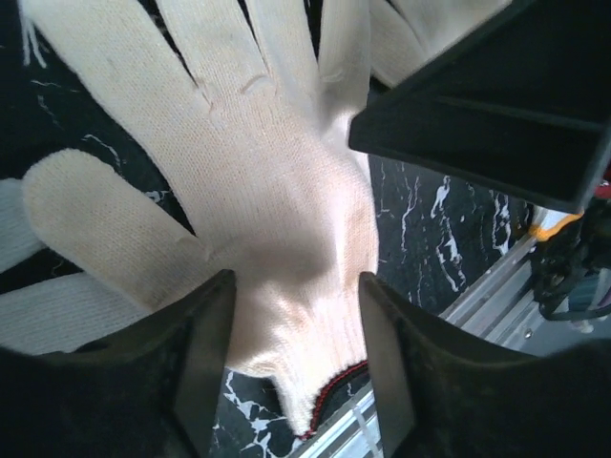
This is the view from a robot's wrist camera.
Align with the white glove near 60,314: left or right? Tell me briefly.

Going by the photo, left.

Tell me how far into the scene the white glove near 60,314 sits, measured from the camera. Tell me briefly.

Roughly 11.6 cm.

